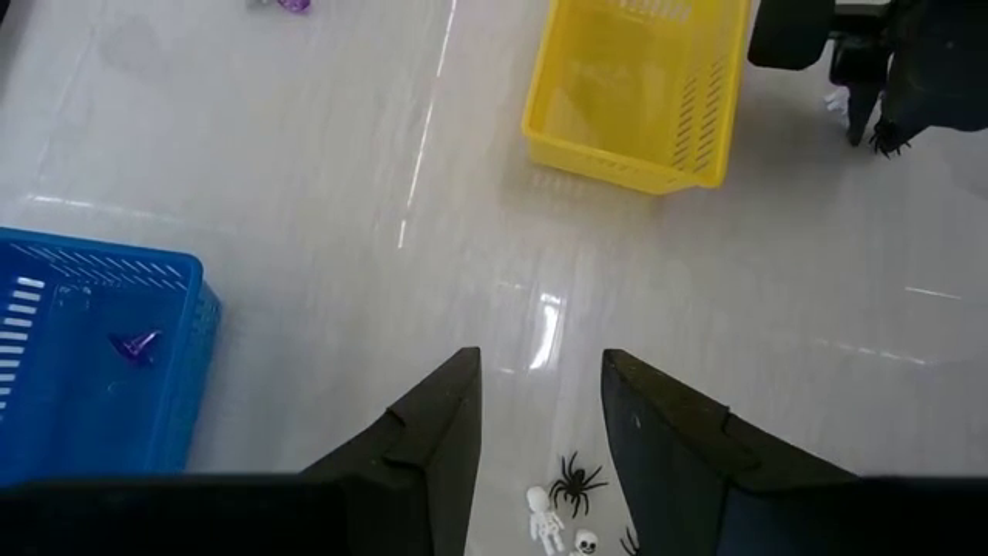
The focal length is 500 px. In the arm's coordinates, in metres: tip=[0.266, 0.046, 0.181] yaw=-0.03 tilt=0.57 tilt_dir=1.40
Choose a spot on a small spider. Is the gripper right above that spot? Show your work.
Small spider: at (575, 485)
Where the gripper would land: (487, 385)
Error right in the picture ≈ 0.051 m
Error up in the picture ≈ -0.057 m
Picture right, in the arm's axes = (cos(yaw), sin(yaw)) = (cos(-0.03), sin(-0.03)) = (1.000, -0.030)
Picture up, in the arm's axes = (-sin(yaw), cos(yaw)) = (0.030, 1.000)
Move = error right × picture right + error up × picture up = 0.051 × (1.000, -0.030) + (-0.057) × (0.030, 1.000) = (0.049, -0.059) m
Target = tip + move = (0.266, 0.046) + (0.049, -0.059) = (0.315, -0.013) m
Distance to move = √(0.049² + (-0.059)²) = 0.077 m
Lined up (within 0.02 m)? 0.077 ≥ 0.02, so no
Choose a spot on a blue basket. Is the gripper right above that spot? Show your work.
Blue basket: at (93, 359)
Where the gripper would land: (487, 385)
Error right in the picture ≈ -0.213 m
Error up in the picture ≈ 0.013 m
Picture right, in the arm's axes = (cos(yaw), sin(yaw)) = (cos(-0.03), sin(-0.03)) = (1.000, -0.030)
Picture up, in the arm's axes = (-sin(yaw), cos(yaw)) = (0.030, 1.000)
Move = error right × picture right + error up × picture up = -0.213 × (1.000, -0.030) + 0.013 × (0.030, 1.000) = (-0.213, 0.019) m
Target = tip + move = (0.266, 0.046) + (-0.213, 0.019) = (0.053, 0.065) m
Distance to move = √((-0.213)² + 0.019²) = 0.214 m
Lined up (within 0.02 m)? 0.214 ≥ 0.02, so no
